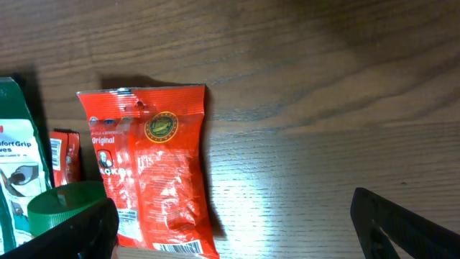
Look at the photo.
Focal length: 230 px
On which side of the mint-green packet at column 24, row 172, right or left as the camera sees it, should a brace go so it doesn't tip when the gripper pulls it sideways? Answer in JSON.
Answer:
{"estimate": "right"}
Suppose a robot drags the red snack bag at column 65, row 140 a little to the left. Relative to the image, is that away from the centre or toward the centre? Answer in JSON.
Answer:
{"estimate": "away from the centre"}
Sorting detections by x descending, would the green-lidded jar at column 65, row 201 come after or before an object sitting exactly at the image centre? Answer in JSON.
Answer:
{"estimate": "after"}
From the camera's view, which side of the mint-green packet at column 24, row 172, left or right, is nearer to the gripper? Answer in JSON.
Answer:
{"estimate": "right"}
